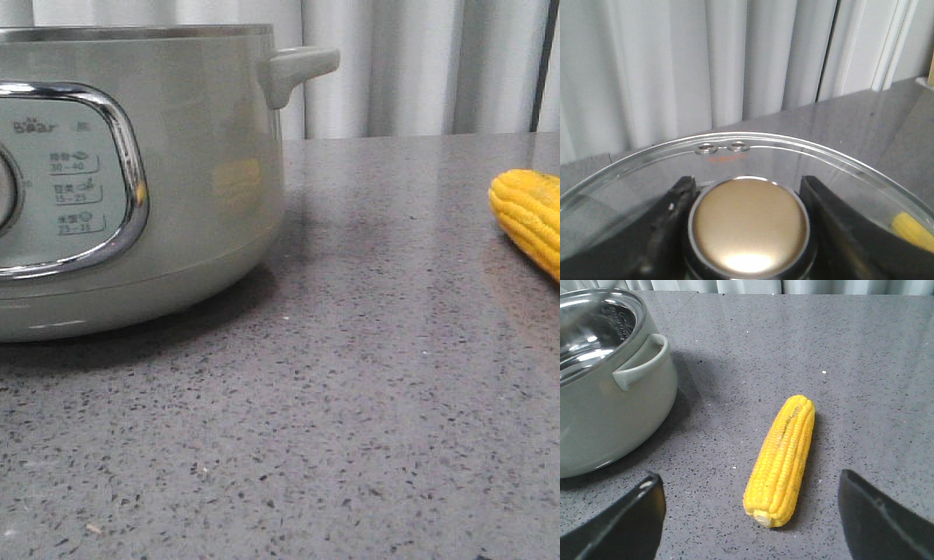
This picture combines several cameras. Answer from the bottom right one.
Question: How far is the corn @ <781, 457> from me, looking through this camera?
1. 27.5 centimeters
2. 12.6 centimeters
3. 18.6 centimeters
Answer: 1. 27.5 centimeters

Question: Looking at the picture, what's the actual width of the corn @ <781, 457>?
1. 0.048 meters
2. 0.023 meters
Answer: 1. 0.048 meters

